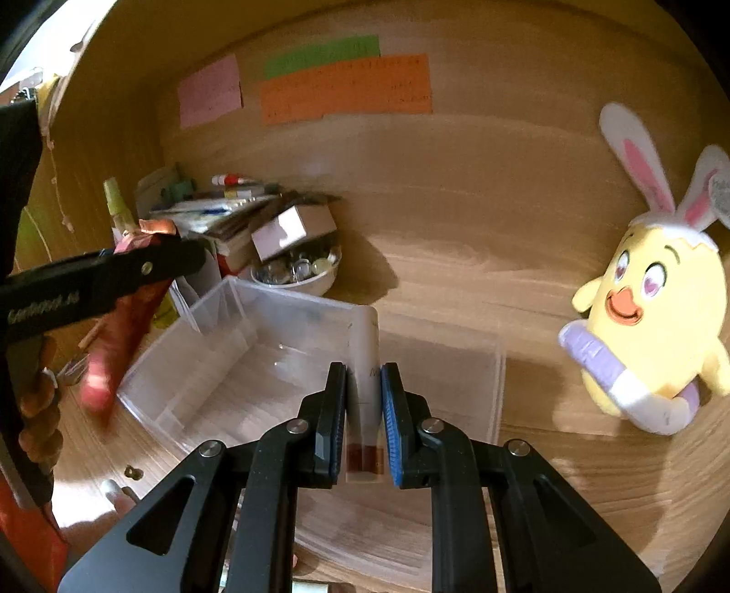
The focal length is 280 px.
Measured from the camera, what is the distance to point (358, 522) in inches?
5.86

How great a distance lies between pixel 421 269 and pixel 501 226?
11.0cm

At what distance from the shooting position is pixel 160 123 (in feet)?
1.09

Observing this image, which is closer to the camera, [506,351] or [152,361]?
[152,361]

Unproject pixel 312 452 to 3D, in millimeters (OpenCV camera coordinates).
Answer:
(-13, 41, 69)

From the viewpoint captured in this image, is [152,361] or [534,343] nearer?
[152,361]

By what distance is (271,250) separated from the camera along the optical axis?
298mm

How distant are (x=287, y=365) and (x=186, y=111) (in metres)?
0.42

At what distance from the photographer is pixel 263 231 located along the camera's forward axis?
0.29 meters

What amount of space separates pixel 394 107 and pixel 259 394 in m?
0.31

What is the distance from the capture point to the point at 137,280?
9.6 centimetres

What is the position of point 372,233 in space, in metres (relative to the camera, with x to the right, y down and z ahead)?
(0.016, -0.082, 0.327)

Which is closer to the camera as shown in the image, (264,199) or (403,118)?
(403,118)

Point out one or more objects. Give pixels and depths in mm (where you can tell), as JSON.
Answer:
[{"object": "white tube", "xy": [365, 361], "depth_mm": 118}, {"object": "clear plastic bin", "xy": [219, 315]}]

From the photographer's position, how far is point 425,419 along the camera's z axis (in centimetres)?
7.8

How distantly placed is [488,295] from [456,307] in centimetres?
4.1

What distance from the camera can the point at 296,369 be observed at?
10.37 inches

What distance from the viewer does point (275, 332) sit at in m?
0.28
